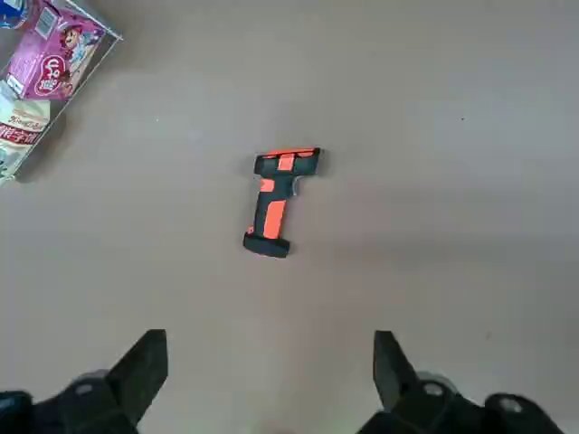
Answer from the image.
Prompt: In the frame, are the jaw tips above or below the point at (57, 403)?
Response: above

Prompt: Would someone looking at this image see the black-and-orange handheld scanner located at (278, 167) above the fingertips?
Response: yes

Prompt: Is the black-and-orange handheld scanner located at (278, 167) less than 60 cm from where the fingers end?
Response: yes

